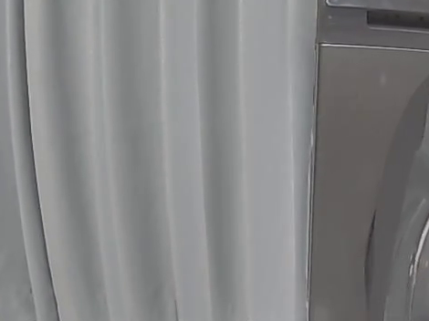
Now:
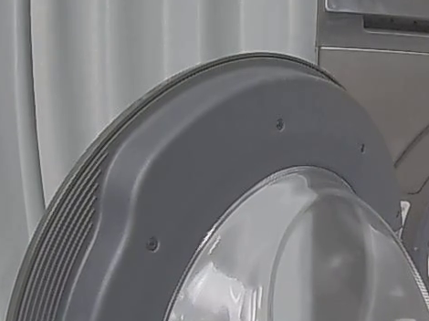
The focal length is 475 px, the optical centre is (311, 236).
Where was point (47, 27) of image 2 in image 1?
[40, 26]
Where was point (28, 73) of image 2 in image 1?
[21, 72]
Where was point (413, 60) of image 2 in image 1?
[420, 58]
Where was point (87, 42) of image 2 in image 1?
[81, 40]
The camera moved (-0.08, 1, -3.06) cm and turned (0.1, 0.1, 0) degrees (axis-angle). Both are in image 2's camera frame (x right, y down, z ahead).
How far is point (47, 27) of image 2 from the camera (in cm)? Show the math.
In image 1: (40, 26)
Lens distortion: too large to triangulate
Depth by eye: about 93.7 cm
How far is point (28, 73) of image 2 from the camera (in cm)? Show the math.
In image 1: (21, 72)
Lens distortion: too large to triangulate
Depth by eye: about 96.8 cm
